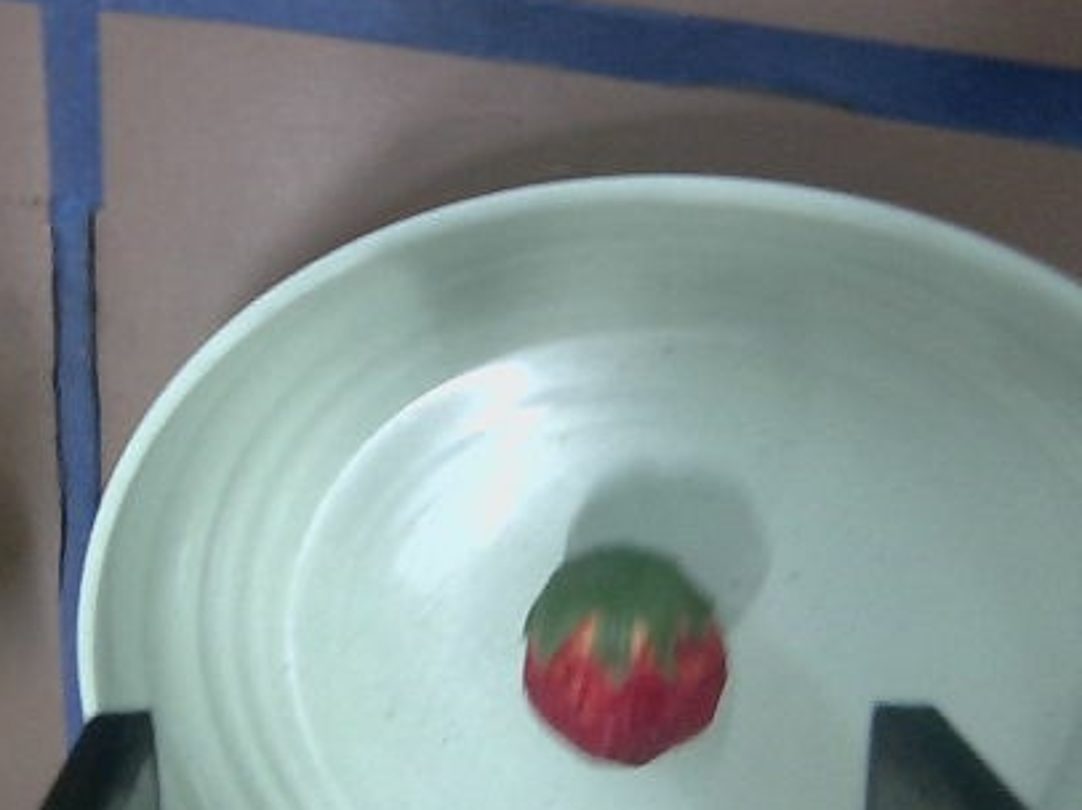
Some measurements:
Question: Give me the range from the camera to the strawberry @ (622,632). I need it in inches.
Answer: 7.6 in

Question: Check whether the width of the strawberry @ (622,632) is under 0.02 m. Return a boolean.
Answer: False

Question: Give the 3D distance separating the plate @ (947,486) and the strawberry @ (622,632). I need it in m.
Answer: 0.052 m

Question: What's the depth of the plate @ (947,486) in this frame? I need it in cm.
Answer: 18.1 cm

